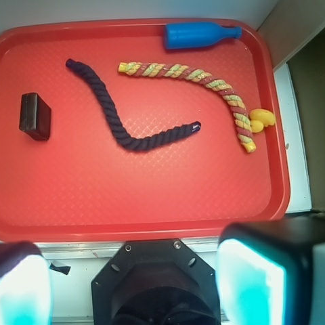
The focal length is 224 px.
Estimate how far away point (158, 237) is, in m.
0.29
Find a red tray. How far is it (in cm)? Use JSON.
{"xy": [134, 190], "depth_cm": 30.2}
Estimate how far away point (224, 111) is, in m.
0.31
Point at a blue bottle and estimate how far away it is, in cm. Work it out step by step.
Position in the image: (198, 35)
Endpoints: (202, 22), (203, 47)
Apparent size = √((203 - 202)² + (47 - 22)²) = 25 px
Physical size ≈ 3.3 cm
Distance from the camera = focal length · physical size / apparent size = 224 · 3.3 / 25 = 29.6 cm
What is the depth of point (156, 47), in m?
0.33
